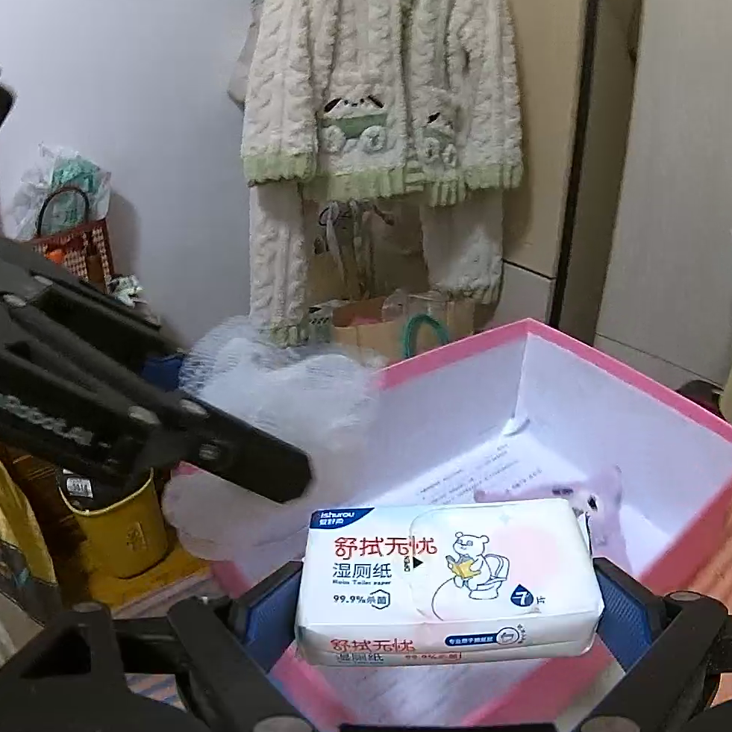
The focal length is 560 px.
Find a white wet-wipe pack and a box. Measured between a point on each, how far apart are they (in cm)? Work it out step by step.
White wet-wipe pack: pixel (456, 583), depth ≈ 12.4 cm
Box: pixel (513, 411), depth ≈ 47.2 cm
Difference in the image plane ≈ 8.3 cm
Depth difference = 47.2 - 12.4 = 34.8 cm
Total distance = sqrt(difference in the image plane^2 + depth difference^2) = sqrt(8.3^2 + 34.8^2) = 35.8 cm
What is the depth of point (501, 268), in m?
1.264
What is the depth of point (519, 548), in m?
0.130
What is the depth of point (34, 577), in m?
0.791
